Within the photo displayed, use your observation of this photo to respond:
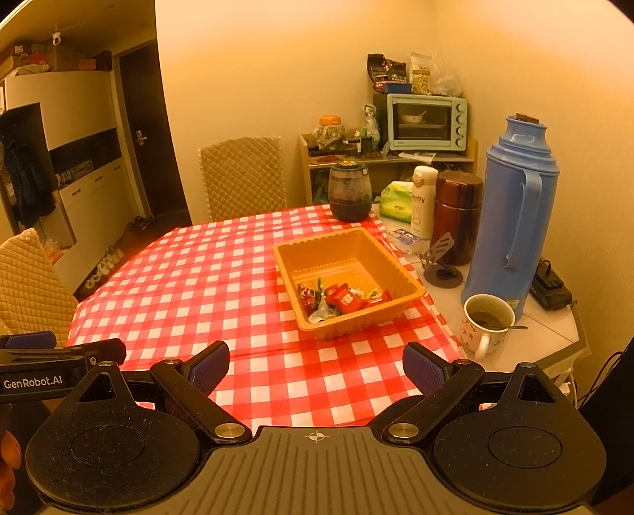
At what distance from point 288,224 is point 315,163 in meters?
0.560

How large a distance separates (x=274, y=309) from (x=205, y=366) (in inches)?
18.17

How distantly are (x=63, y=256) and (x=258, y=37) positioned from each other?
211.9cm

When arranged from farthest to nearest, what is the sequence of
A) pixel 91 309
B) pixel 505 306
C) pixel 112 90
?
pixel 112 90 → pixel 91 309 → pixel 505 306

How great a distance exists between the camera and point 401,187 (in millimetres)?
819

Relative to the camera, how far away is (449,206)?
1.884ft

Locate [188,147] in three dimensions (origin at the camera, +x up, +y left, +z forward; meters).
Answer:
(0.732, 0.738, 1.499)

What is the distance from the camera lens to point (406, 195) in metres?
0.811

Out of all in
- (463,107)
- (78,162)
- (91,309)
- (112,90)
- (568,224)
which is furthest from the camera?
(112,90)

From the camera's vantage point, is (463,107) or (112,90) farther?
(112,90)

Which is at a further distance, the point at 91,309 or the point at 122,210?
the point at 122,210

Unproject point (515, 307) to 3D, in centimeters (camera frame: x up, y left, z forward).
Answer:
(-5.9, -35.2, 43.5)

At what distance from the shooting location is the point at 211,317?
555 mm

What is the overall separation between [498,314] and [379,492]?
486 mm

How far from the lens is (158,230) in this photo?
2.886 m

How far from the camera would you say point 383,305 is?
1.476 ft

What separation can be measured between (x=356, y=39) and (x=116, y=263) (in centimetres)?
261.1

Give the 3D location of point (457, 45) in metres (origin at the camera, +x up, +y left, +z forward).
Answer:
(1.203, -0.750, 1.081)

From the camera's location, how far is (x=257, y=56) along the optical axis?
1278 millimetres

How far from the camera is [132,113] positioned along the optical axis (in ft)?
8.324

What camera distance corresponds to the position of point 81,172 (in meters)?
2.084

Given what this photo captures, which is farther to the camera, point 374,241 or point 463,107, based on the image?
point 463,107

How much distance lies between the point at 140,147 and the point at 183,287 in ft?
10.198
